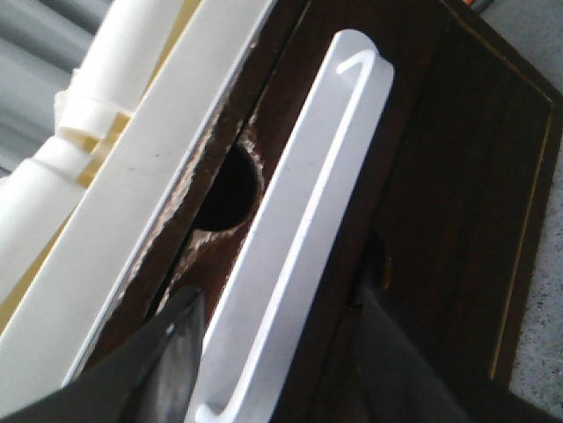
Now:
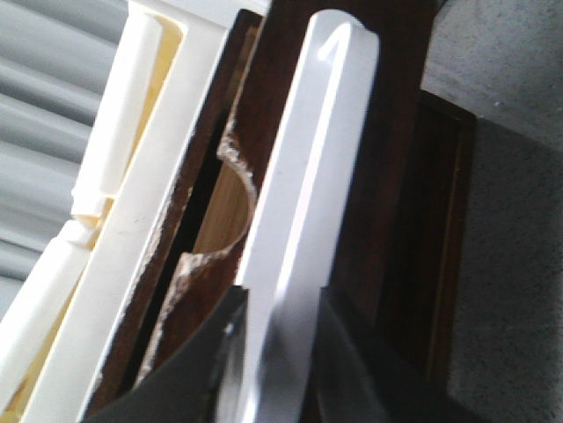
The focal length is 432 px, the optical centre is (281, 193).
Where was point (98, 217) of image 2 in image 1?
[100, 139]
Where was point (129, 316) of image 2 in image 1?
[133, 293]
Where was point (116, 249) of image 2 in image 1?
[123, 192]
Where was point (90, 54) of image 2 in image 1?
out of view
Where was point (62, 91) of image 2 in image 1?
out of view
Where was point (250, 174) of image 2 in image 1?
moved
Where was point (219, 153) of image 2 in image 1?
moved
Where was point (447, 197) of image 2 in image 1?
[529, 195]
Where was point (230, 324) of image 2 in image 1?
on the gripper
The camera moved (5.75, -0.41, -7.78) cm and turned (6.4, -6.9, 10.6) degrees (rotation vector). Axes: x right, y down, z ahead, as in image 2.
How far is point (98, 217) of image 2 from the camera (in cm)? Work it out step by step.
Same point in image 1: (100, 139)
Lens distortion: small
Without the rotation = (100, 139) rotated by (-6.4, 6.9, -10.6) degrees = (157, 216)
Parallax in x = 157 - 98 = 59 px
Pixels from centre = 157 - 281 = -124 px
Depth = (focal length × move right - pixels from centre × move ahead) / parallax = (432 × 5.75 - (-124) × (-7.78)) / 59 = (2484 - 964.72) / 59 = 1519.28 / 59 = 25.8 cm
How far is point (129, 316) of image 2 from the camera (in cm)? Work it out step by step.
Same point in image 1: (133, 293)
Lens distortion: small
Without the rotation = (133, 293) rotated by (-6.4, 6.9, -10.6) degrees = (210, 362)
Parallax in x = 210 - 129 = 81 px
Pixels from centre = 210 - 281 = -71 px
Depth = (focal length × move right - pixels from centre × move ahead) / parallax = (432 × 5.75 - (-71) × (-7.78)) / 81 = (2484 - 552.38) / 81 = 1931.62 / 81 = 23.8 cm
